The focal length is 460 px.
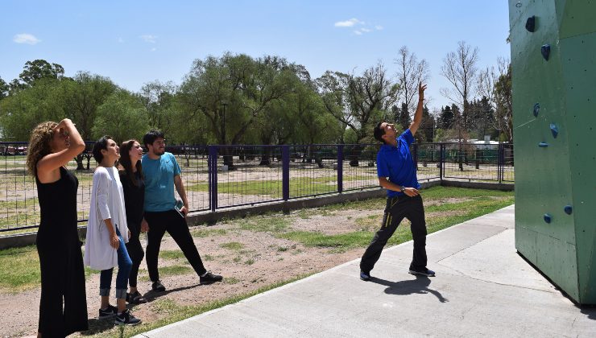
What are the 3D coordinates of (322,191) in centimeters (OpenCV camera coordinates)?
(82, 74, 1539)

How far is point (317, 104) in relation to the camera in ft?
152

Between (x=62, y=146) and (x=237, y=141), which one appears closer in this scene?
(x=62, y=146)

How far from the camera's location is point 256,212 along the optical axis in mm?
11266

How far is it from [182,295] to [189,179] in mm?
11421

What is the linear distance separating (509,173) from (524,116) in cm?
1364

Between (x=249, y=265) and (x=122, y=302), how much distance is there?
2.61 meters

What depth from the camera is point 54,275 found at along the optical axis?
3496 mm

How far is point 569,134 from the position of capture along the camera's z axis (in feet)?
13.0

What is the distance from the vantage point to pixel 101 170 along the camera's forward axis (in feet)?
13.5

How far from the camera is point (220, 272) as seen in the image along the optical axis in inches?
250

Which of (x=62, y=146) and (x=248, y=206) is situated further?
(x=248, y=206)

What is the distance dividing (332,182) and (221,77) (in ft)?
91.3

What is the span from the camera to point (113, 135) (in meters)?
37.0

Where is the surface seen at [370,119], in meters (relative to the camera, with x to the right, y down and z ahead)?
(7.21, -4.90, 45.59)

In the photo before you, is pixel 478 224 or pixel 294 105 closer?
pixel 478 224

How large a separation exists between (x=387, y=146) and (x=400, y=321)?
203 centimetres

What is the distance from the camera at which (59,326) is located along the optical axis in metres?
3.55

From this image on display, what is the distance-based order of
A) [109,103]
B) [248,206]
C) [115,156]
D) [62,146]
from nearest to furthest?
[62,146]
[115,156]
[248,206]
[109,103]

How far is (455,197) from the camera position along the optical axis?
15.1 metres

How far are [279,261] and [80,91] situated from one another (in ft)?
128

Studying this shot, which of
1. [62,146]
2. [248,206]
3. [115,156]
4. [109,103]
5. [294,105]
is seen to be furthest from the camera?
[294,105]

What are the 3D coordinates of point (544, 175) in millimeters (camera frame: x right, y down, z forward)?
(2555, 71, 4789)
